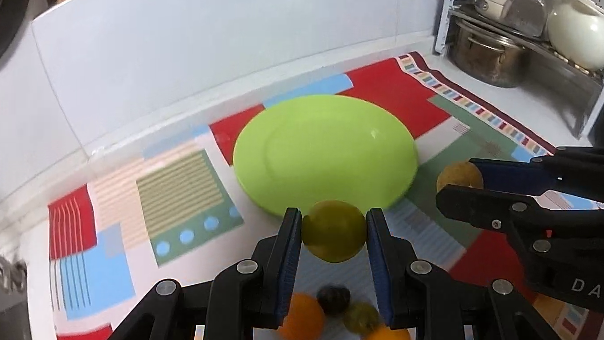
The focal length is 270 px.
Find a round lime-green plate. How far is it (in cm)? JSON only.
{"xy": [308, 150], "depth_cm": 33.8}
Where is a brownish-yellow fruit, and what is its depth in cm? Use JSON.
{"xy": [466, 174], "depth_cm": 13.4}
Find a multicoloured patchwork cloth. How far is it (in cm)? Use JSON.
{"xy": [174, 213], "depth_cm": 26.3}
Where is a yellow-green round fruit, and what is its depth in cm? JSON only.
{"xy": [335, 226], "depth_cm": 11.0}
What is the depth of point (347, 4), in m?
0.406
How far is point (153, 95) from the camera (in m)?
0.294
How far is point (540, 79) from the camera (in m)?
0.559
